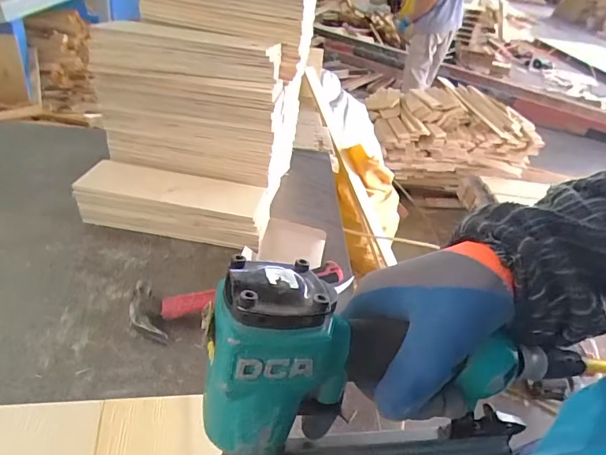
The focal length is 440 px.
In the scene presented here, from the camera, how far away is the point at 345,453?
28.9 cm

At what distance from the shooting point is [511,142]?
2.58m

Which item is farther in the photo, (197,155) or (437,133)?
(437,133)

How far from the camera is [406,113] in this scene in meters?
2.70

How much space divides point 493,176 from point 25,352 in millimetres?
2513

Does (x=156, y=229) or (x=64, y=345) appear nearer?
(x=64, y=345)

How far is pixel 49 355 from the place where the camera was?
60.3 cm

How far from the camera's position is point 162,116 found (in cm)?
89.5

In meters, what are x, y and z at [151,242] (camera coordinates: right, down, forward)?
(-0.285, 0.027, 0.826)

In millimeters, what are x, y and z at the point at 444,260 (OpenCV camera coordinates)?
(89, 21, 276)

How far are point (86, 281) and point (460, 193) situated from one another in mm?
2275

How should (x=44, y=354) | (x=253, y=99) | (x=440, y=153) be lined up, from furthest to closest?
(x=440, y=153) → (x=253, y=99) → (x=44, y=354)

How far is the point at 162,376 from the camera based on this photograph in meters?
0.60

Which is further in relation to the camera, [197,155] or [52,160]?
[52,160]

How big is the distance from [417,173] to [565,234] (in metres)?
2.30

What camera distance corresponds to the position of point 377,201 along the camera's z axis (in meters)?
1.83

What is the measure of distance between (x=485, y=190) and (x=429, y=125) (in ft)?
1.63

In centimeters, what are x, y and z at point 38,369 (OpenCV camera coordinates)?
(-34.9, 18.8, 58.1)

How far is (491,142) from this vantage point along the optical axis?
8.409 feet

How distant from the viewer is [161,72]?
2.785 ft

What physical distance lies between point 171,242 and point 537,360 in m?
0.67

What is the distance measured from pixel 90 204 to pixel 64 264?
5.48 inches

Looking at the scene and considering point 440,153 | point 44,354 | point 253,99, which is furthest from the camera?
point 440,153
